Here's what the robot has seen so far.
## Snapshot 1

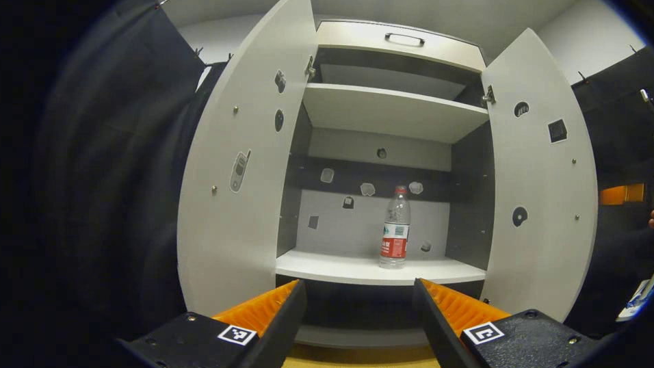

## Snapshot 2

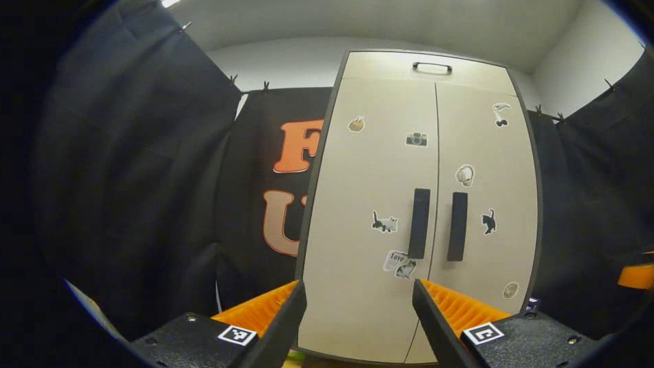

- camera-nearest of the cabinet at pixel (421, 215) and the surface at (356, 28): the cabinet at pixel (421, 215)
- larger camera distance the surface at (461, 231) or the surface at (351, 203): the surface at (351, 203)
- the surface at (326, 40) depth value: 59.5 in
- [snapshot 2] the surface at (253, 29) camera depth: 59.8 in
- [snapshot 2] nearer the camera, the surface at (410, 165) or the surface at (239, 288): the surface at (410, 165)
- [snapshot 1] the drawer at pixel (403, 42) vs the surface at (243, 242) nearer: the surface at (243, 242)
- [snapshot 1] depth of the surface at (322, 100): 20.5 in
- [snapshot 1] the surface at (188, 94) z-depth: 34.6 in
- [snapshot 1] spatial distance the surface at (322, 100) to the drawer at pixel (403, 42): 11.8 in
